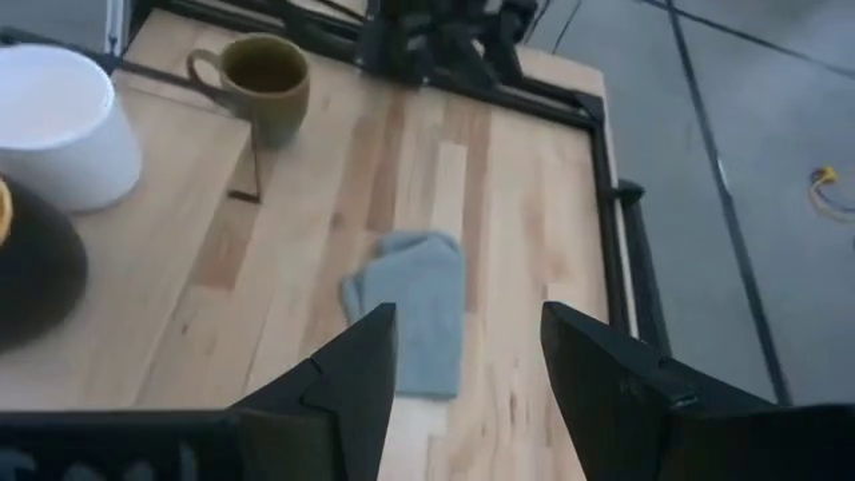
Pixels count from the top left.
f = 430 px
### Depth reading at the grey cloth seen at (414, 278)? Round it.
0.53 m

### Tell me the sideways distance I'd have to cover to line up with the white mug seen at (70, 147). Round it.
Left by 0.24 m

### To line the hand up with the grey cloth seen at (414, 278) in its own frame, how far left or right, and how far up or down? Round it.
Left by 0.03 m / down by 0.17 m

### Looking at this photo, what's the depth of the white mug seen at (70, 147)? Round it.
0.28 m

